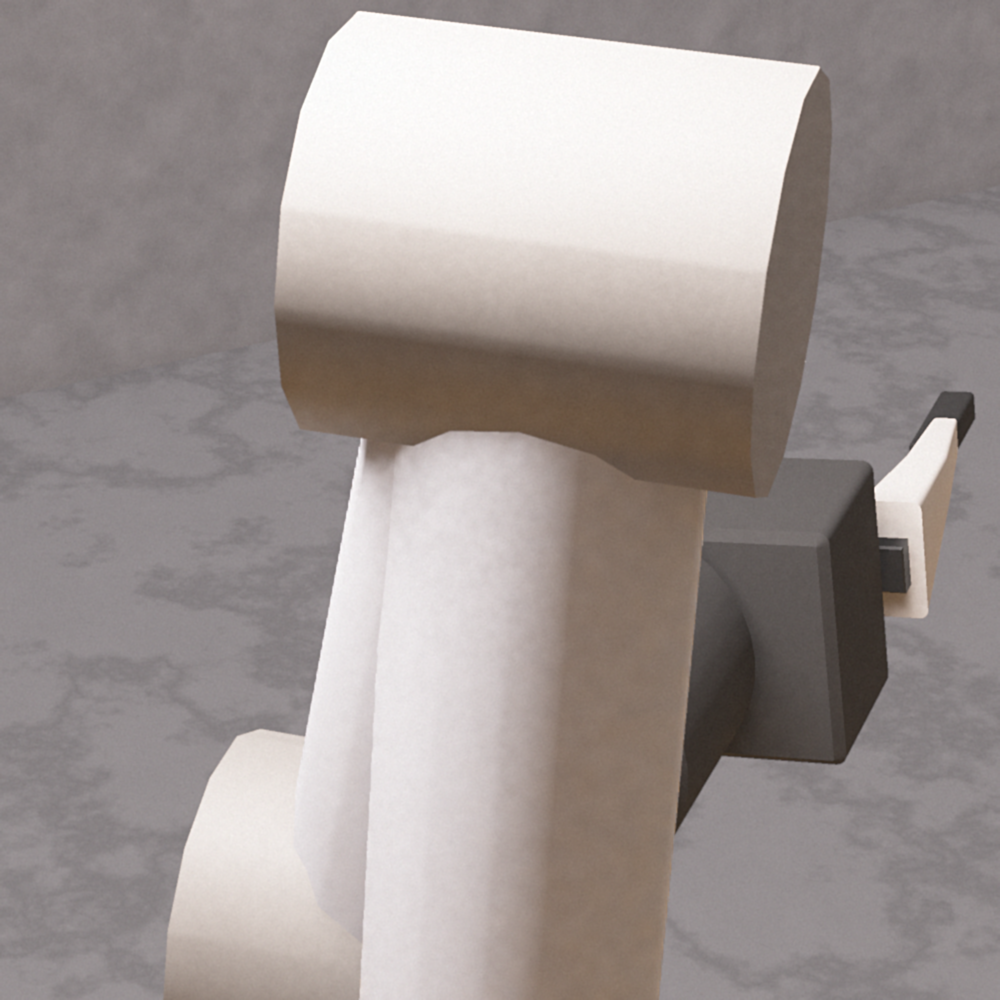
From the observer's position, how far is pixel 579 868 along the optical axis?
1.600 ft

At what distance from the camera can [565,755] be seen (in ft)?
1.568

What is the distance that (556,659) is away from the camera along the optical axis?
18.56 inches

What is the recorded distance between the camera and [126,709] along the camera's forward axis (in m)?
2.761

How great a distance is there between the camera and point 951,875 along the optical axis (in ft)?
8.425

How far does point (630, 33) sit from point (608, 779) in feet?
10.547

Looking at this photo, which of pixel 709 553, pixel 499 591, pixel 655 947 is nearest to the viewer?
pixel 499 591

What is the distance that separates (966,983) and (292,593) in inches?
34.06

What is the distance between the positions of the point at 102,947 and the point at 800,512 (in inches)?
72.72

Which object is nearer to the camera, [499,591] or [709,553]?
[499,591]

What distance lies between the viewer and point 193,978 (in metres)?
0.544

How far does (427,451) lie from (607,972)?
98 mm

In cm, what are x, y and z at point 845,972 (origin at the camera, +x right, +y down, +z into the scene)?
(28.7, 39.3, 243.5)

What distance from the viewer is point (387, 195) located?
44.4cm

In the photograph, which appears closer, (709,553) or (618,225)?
(618,225)

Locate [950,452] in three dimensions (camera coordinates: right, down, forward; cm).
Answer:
(11.4, -1.2, 74.4)

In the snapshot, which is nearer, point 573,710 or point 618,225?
point 618,225

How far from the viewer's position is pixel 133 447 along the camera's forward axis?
325.6 centimetres

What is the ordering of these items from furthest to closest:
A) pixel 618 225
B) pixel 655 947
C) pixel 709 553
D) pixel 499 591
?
pixel 709 553, pixel 655 947, pixel 499 591, pixel 618 225

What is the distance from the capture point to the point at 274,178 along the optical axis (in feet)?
11.271

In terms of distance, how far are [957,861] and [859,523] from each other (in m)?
1.968

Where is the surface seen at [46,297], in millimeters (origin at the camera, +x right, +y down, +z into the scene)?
(-516, -230, 3333)

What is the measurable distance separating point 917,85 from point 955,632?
3.940 feet
